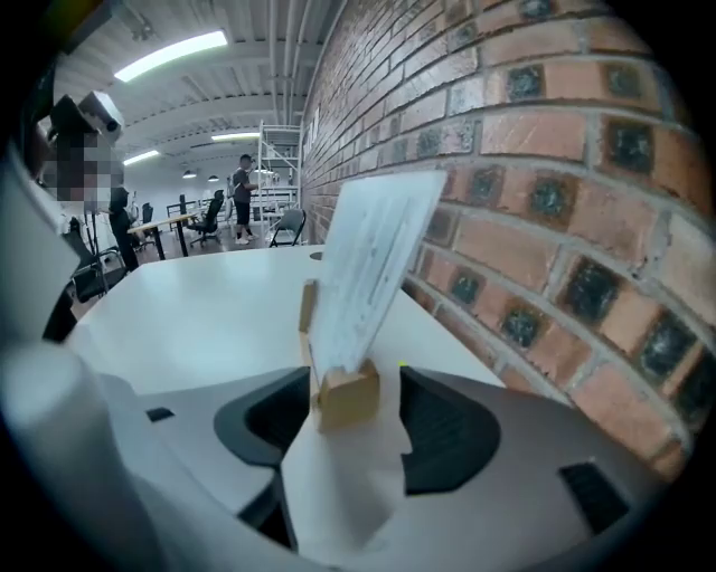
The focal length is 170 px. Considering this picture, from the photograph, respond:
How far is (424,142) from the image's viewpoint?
7.62 inches

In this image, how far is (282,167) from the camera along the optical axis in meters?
2.200

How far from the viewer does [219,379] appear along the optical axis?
107 mm

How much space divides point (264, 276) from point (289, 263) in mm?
65

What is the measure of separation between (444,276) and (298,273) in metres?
0.230

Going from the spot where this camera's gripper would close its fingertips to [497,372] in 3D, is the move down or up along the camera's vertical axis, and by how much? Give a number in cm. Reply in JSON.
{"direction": "down", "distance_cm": 4.3}

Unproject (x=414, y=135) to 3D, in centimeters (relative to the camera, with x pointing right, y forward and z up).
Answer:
(9.2, 20.7, 23.2)

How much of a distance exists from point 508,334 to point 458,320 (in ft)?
0.212

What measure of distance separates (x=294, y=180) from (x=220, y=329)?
2.939 meters

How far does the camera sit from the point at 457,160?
0.513 feet

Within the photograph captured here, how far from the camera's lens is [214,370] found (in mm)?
112

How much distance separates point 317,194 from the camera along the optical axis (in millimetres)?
1046

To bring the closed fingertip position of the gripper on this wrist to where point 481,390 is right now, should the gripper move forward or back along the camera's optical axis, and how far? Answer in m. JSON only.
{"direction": "back", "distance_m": 0.048}

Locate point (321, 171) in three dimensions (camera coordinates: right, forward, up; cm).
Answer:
(-20.1, 87.3, 65.4)

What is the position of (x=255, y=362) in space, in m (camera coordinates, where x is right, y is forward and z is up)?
(-0.089, 0.129, -0.071)

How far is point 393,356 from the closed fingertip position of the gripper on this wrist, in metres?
0.063

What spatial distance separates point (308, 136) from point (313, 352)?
2096 millimetres

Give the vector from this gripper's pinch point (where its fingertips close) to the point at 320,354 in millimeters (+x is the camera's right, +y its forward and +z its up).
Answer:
(-18, 8, 1)

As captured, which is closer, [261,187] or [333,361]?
[333,361]

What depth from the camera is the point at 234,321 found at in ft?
0.549

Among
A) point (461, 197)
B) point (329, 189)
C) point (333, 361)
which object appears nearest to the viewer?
point (333, 361)

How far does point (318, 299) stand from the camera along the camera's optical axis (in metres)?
0.132

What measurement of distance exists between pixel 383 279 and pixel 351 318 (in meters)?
0.028

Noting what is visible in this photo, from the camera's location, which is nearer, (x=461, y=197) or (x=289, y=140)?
(x=461, y=197)

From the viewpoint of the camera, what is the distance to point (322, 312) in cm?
11.9

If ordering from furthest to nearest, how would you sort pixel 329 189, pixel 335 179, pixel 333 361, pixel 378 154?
pixel 329 189 → pixel 335 179 → pixel 378 154 → pixel 333 361

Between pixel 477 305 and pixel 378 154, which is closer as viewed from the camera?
pixel 477 305
